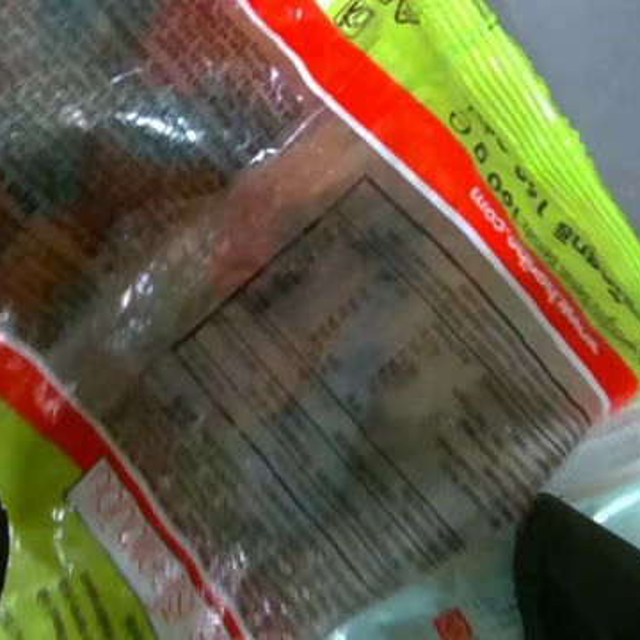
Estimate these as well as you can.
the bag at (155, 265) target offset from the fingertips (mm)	16 to the left, then 38 up, then 20 forward
